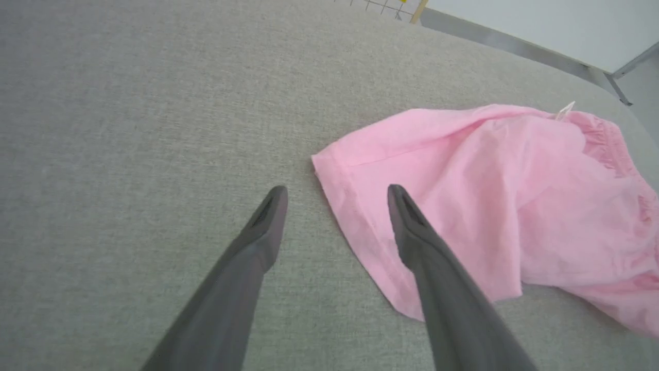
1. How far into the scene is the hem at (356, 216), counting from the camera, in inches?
About 6.4 in
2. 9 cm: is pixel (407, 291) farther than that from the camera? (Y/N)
Y
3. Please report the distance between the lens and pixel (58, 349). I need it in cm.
About 10.5 cm
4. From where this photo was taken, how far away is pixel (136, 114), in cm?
About 15.8 cm
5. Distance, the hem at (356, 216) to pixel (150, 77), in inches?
About 6.6 in
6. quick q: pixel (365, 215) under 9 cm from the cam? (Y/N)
N
